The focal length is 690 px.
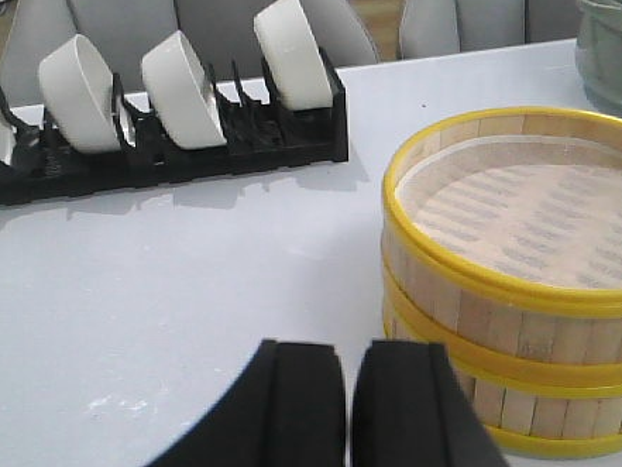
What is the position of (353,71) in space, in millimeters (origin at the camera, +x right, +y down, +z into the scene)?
(55, -210, 893)

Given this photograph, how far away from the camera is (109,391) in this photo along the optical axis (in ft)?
1.587

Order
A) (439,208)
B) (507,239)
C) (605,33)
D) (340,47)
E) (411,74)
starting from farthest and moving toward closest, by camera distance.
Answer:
(340,47) > (411,74) > (605,33) > (439,208) > (507,239)

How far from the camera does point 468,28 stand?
1.056 m

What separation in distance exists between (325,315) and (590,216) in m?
0.207

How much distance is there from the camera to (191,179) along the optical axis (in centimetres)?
70.1

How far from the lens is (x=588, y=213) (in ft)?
1.482

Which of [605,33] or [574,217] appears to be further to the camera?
[605,33]

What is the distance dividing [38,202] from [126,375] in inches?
10.34

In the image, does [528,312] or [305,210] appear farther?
[305,210]

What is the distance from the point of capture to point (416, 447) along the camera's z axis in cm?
8.5

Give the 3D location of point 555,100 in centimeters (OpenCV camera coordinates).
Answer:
(28.5, -15.5, 79.5)

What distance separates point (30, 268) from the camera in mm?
601

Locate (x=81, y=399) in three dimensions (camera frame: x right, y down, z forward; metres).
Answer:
(-0.155, 0.112, 0.480)

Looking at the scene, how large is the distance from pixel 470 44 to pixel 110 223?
2.169 ft

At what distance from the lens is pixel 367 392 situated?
9.9cm

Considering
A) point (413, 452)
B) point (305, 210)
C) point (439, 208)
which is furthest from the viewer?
point (305, 210)

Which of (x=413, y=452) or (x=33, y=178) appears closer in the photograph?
(x=413, y=452)

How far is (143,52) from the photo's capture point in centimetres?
97.6

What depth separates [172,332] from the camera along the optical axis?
52.8cm

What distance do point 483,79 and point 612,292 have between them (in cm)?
56.0

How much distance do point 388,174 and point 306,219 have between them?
20.8cm

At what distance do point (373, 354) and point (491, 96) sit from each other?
2.486 feet
